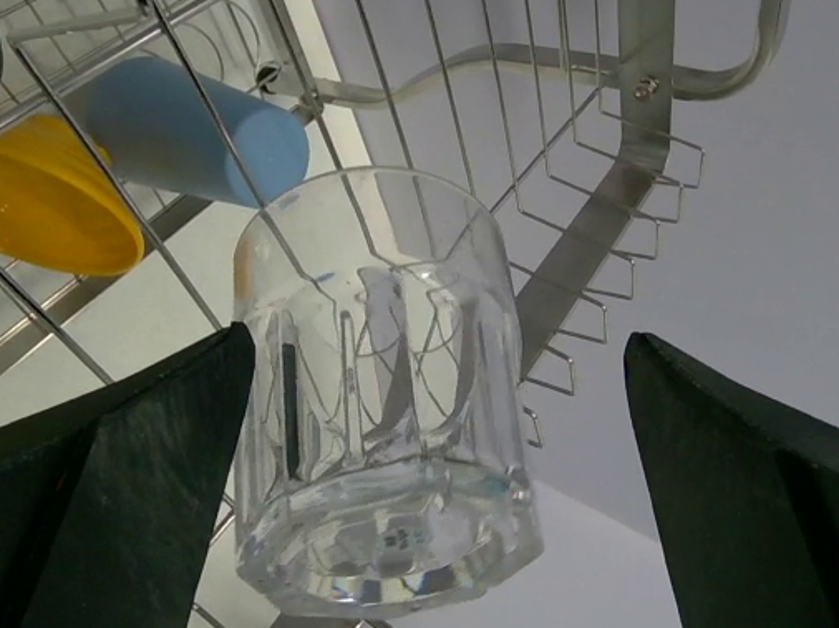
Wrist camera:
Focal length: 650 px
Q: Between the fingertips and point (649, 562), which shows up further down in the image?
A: Point (649, 562) is further down in the image.
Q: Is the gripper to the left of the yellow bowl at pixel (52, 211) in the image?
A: No.
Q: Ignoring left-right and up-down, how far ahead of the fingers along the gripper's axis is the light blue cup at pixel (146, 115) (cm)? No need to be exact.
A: The light blue cup at pixel (146, 115) is 23 cm ahead.
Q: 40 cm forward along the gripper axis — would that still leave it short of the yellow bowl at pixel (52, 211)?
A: No.
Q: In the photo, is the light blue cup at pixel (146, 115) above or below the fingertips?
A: In the photo, the light blue cup at pixel (146, 115) is above the fingertips.
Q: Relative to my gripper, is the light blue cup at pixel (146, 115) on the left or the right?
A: I'd say left.
